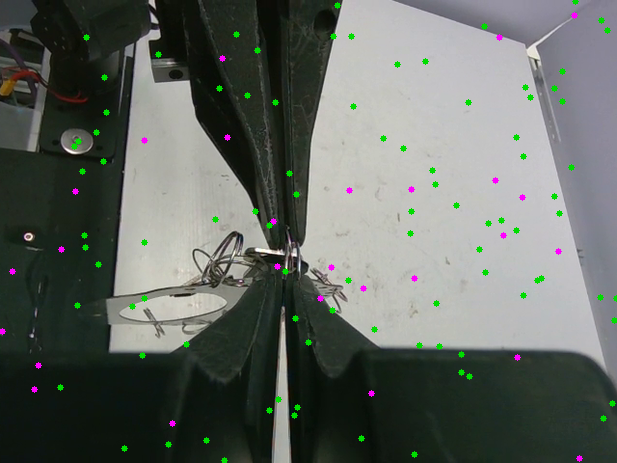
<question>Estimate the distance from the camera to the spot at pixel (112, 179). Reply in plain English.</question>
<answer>It's roughly 42.2 centimeters from the lens.</answer>
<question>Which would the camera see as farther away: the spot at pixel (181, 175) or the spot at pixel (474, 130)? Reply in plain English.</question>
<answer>The spot at pixel (474, 130).</answer>
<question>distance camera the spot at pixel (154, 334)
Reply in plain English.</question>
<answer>Maybe 39.7 centimeters.</answer>
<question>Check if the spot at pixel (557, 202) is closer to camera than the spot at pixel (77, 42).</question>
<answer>No.</answer>
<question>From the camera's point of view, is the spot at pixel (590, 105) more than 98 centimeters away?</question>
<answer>No.</answer>
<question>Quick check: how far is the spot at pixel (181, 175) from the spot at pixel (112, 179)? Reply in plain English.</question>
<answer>Somewhere around 7.2 centimeters.</answer>
